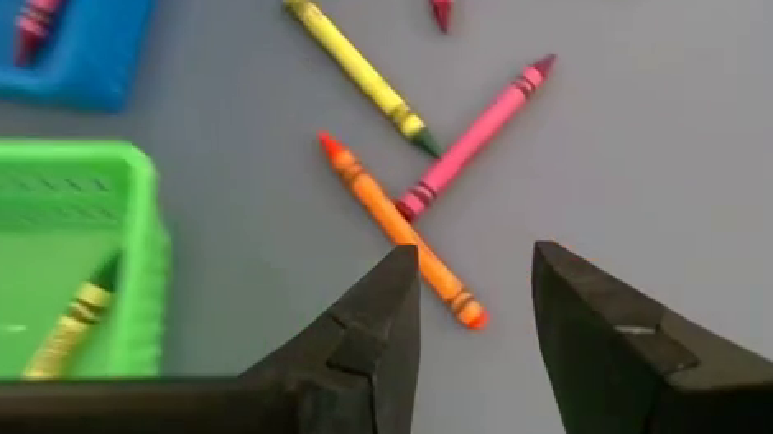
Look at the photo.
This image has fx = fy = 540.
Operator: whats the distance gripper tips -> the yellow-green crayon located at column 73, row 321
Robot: 0.139 meters
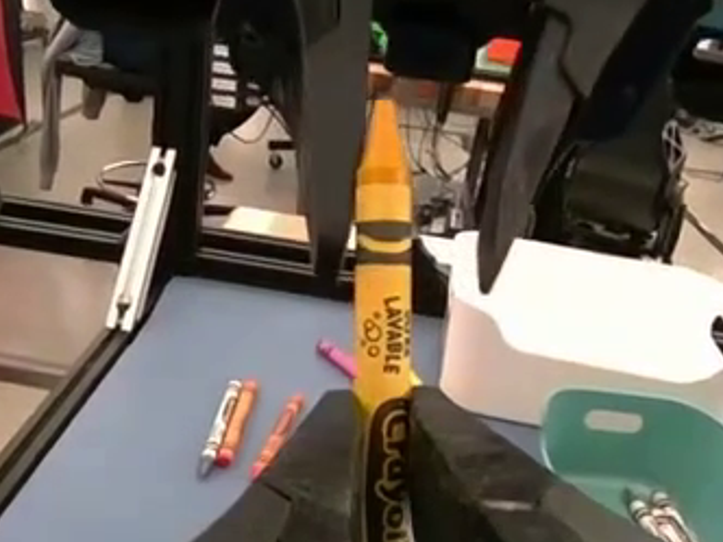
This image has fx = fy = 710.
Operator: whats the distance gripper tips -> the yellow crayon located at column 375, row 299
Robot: 0.023 meters
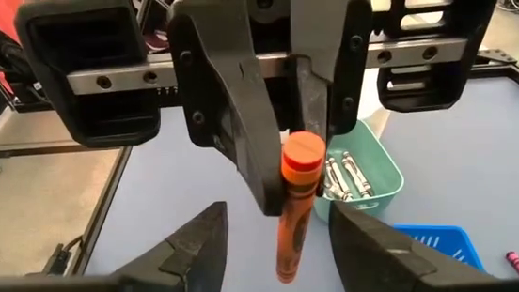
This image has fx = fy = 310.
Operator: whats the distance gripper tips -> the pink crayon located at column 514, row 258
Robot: 0.356 meters
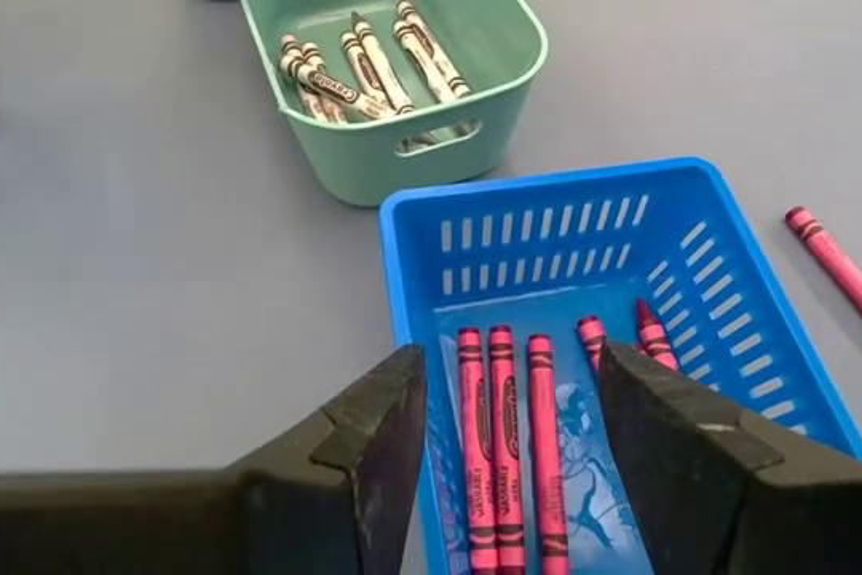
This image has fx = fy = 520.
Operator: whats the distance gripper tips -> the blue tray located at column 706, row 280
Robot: 0.100 meters
